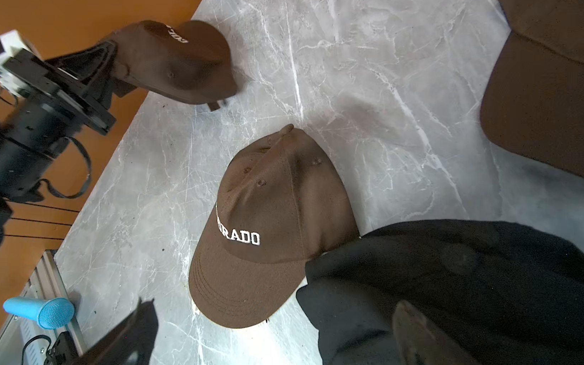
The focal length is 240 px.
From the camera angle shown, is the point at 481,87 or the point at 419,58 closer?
the point at 481,87

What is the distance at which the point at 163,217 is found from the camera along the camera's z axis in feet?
1.299

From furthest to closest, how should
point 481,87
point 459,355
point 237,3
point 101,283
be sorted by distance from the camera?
point 237,3 > point 101,283 > point 481,87 > point 459,355

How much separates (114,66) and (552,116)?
1.501ft

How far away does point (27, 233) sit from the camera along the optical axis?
481mm

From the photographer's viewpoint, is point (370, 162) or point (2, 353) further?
point (2, 353)

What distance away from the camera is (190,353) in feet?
1.025

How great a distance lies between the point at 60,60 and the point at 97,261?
0.341 metres

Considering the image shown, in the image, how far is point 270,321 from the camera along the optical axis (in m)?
0.285

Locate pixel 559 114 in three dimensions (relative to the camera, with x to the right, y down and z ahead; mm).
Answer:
(214, -51, 209)

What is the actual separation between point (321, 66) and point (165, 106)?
0.328 m

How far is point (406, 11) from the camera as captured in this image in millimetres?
318

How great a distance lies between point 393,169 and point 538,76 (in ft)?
0.451

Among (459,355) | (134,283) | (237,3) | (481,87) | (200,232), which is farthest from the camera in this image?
(237,3)

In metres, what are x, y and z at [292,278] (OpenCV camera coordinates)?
(-0.001, 0.103, 0.279)

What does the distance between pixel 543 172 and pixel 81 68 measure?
1.642 ft

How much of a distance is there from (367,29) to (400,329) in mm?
350

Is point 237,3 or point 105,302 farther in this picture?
point 237,3

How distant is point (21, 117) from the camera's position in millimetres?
234

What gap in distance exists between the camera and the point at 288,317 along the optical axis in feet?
0.914

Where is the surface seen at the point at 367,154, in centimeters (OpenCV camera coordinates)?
(8.7, -3.1, 29.1)

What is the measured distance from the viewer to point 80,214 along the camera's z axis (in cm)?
50.2

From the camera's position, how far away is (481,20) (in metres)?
0.280
